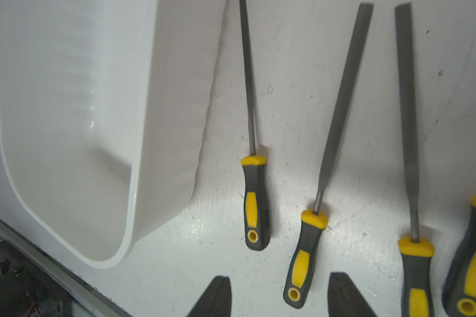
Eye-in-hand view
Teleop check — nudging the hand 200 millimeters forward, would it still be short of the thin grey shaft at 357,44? No.
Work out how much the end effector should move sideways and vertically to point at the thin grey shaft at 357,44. Right by 56 millimeters, up by 74 millimeters.
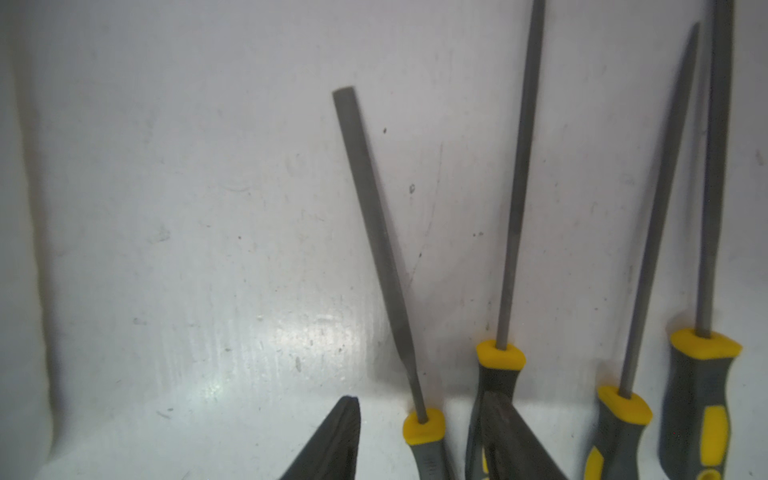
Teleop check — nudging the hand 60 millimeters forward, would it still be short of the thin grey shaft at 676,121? No.
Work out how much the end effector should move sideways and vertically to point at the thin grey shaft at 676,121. Right by 88 millimeters, up by 83 millimeters.
